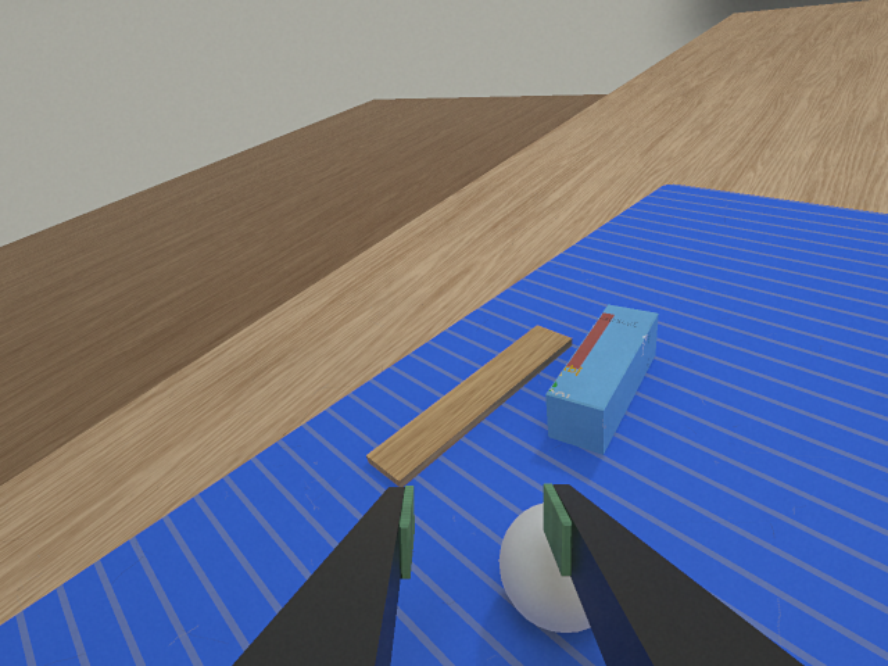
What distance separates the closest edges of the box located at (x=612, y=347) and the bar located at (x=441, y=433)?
1.8 centimeters.

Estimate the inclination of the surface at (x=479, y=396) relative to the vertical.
90°.

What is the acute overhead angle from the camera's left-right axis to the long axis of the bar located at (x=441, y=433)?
44°.

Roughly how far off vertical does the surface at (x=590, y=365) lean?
90°.

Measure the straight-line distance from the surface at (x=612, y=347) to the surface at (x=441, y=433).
9.1 centimeters.

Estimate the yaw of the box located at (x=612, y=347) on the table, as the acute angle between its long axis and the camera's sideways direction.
56°.

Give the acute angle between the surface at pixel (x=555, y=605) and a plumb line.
22°.

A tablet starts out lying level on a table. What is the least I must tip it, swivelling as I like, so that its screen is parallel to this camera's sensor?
56°.

